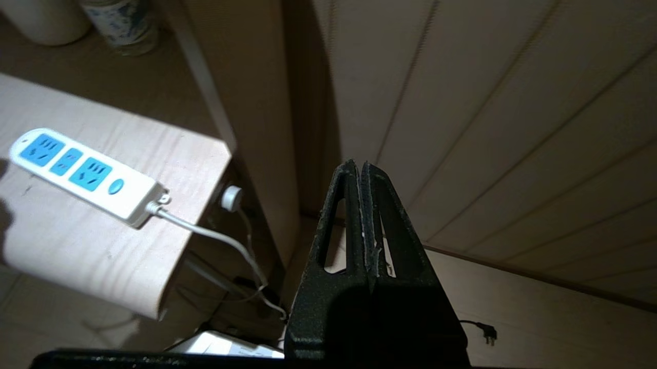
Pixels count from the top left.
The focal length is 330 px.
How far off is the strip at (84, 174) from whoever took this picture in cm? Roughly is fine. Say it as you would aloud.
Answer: thirty-six centimetres
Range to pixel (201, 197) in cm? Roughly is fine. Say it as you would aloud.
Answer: thirty-eight centimetres
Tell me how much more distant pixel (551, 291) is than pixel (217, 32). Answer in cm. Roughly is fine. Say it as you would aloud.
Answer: seventy-five centimetres
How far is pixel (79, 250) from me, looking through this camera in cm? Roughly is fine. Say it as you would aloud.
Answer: thirty-five centimetres
